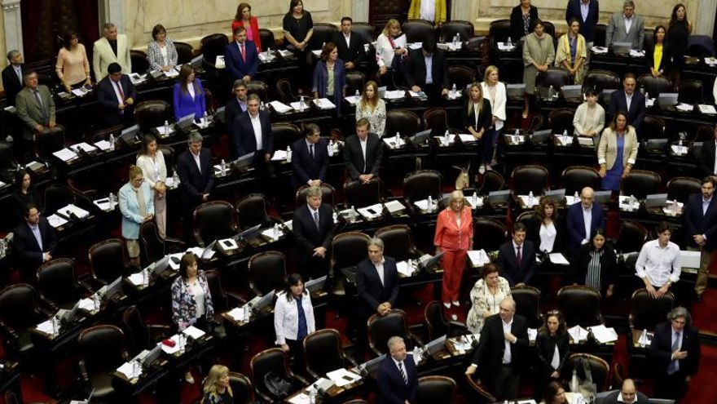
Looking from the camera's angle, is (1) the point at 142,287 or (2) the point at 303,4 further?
(2) the point at 303,4

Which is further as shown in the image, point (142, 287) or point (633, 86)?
point (633, 86)

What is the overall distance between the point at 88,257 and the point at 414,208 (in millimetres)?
3966

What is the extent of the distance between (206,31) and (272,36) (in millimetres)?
1136

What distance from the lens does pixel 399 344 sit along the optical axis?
1089cm

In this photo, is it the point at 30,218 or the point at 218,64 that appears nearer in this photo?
the point at 30,218

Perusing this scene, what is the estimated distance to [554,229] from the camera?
13.6 meters

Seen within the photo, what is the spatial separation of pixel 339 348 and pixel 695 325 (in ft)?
14.7

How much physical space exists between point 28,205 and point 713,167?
27.6 feet

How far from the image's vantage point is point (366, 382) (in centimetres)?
1156

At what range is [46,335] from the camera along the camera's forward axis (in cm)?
1181

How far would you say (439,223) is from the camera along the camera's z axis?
1333 cm

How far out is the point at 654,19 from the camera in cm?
1978

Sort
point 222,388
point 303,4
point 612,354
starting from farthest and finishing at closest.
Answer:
1. point 303,4
2. point 612,354
3. point 222,388

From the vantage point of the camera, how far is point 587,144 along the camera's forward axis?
51.9 feet

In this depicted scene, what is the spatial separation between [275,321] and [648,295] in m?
4.22

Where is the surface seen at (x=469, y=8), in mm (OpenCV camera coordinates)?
(1900, -3300, 20031)

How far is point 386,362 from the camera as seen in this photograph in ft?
36.3

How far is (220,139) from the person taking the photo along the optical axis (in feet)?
55.0

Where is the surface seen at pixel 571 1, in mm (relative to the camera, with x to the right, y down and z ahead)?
(3334, -3136, 18344)

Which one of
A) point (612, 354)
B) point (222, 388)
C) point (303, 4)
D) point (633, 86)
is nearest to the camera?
point (222, 388)

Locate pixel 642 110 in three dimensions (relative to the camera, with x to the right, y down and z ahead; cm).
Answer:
(383, -123, 1581)

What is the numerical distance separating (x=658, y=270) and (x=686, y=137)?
429cm
